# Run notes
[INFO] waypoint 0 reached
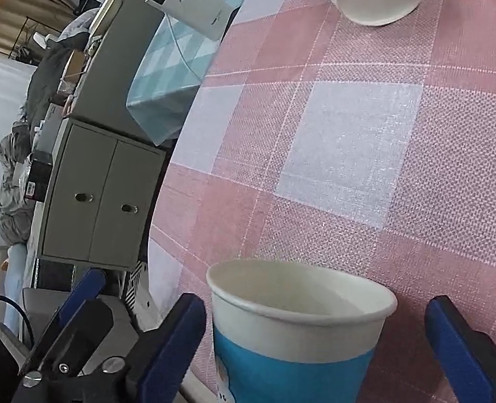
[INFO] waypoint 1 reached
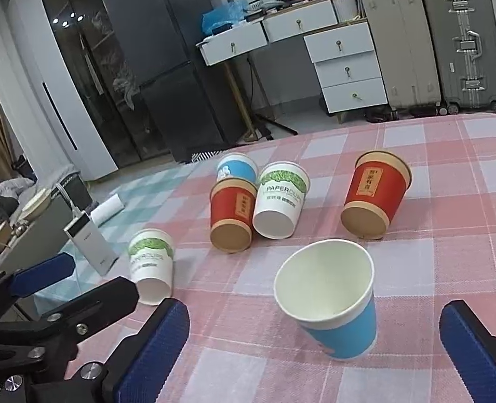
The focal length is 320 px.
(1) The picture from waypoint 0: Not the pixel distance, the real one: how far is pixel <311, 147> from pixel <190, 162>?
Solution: Close to 12.9 centimetres.
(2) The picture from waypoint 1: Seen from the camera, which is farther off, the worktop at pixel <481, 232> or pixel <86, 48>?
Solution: My answer is pixel <86, 48>.
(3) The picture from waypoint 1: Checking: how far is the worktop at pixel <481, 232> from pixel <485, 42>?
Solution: They're about 146.2 centimetres apart.
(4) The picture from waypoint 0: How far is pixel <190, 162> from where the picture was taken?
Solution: Its depth is about 27.4 centimetres.
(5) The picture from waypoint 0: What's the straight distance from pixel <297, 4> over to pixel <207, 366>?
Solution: ~28.8 centimetres
